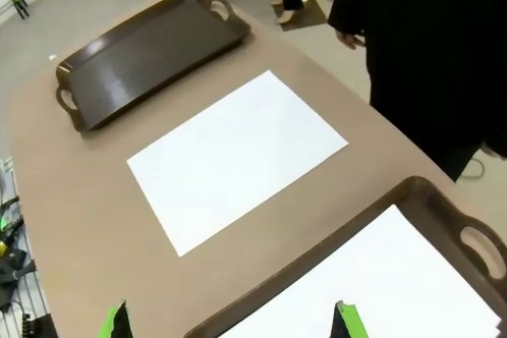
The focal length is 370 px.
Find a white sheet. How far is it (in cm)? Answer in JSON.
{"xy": [222, 163], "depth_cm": 55.9}
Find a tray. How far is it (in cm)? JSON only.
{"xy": [416, 196], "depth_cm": 44.9}
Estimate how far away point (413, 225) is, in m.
0.440
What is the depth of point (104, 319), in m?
0.484
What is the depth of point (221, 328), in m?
0.431
